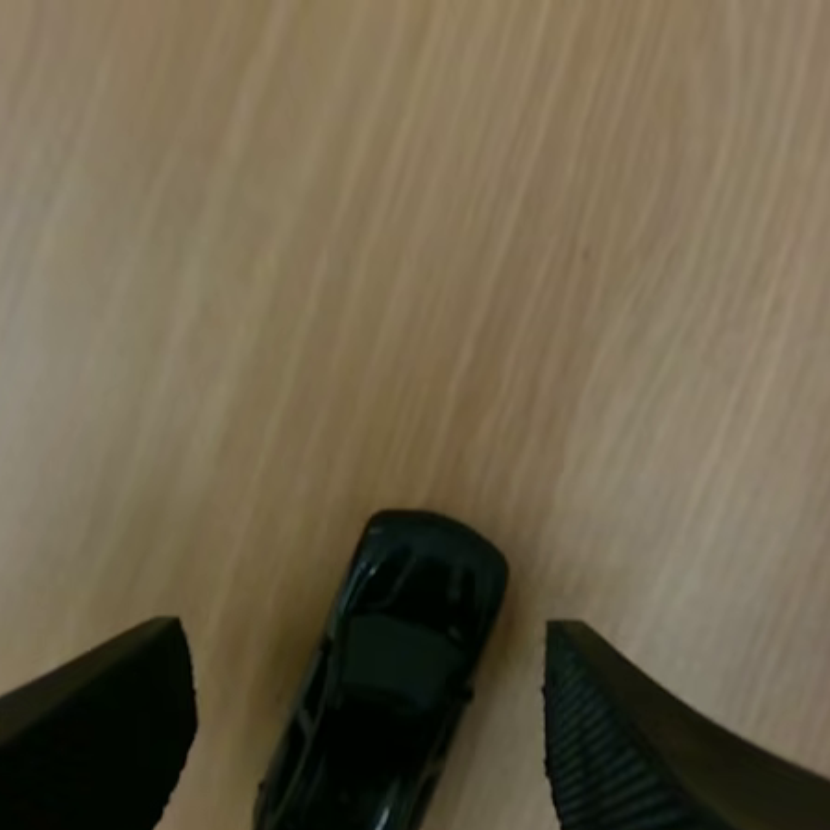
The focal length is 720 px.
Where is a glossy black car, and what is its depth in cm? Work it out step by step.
Pixel: (387, 712)
Endpoints: (304, 680), (451, 739)
Apparent size = √((451 − 304)² + (739 − 680)²) = 158 px
Real size ≈ 2.7 cm
Depth = focal length × real size / apparent size = 720 × 2.7 / 158 = 12.3 cm
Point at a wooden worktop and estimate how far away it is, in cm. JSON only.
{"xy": [409, 280], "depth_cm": 13.5}
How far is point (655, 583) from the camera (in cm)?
13.9
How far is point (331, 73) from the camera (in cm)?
13.3
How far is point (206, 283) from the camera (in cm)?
13.3
